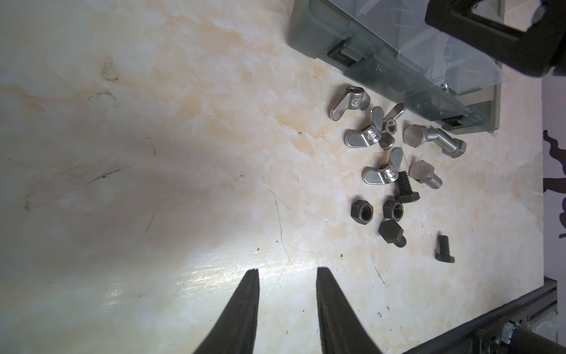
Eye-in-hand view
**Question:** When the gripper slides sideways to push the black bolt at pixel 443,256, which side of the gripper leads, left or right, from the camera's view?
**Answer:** right

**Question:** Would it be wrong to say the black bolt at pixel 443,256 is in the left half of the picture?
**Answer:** yes

